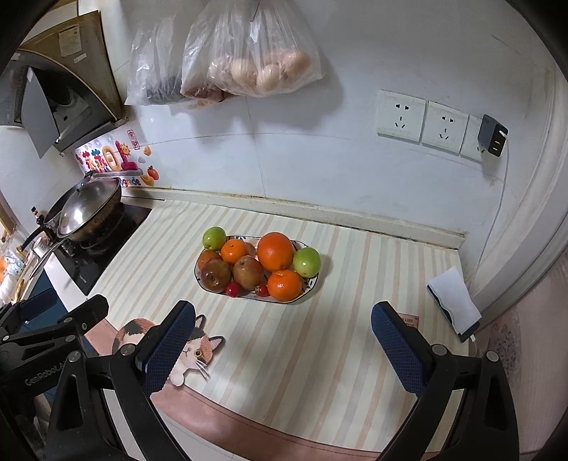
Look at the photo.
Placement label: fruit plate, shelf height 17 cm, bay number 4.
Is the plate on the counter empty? No, it is full of fruit.
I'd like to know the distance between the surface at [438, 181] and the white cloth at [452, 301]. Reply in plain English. About 25.6 cm apart.
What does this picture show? It shows two black robot grippers over a striped kitchen counter with a plate of fruit, beside a stove with a pan on it.
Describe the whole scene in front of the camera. A striped kitchen counter holds a plate of mixed round fruit, with two black gripper arms reaching in from the bottom of the view. A pan sits on a dark stove to the left, and a white folded item with a dark edge lies at the right end of the counter. Plastic bags hang on the pale wall above, and there are white power outlets on the right.
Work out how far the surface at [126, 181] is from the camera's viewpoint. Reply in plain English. I'd estimate 76.4 cm.
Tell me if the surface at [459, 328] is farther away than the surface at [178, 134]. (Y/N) N
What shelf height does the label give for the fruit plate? The label gives a shelf height of 17 cm.
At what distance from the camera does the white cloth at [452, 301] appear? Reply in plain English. Somewhere near 34.7 cm.
